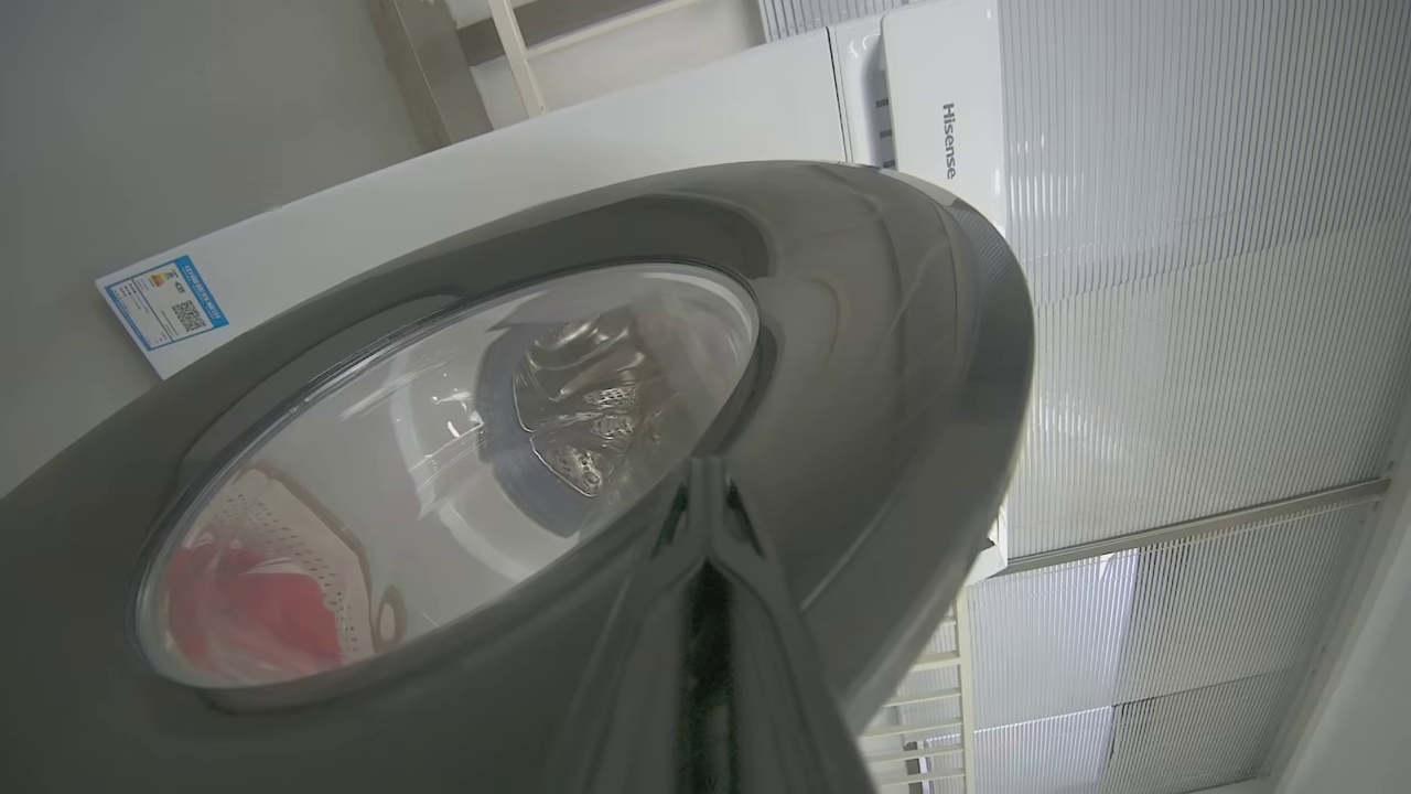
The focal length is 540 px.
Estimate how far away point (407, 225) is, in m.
0.419
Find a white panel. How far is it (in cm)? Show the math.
Pixel: (961, 67)
Edges: (892, 123), (1003, 115)
Size in the image = √((1003 − 892)² + (123 − 115)²) = 111 px
Real size ≈ 8.3 cm
Depth = focal length × real size / size in the image = 540 × 8.3 / 111 = 40.4 cm
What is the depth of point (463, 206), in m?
0.411
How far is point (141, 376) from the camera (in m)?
0.490
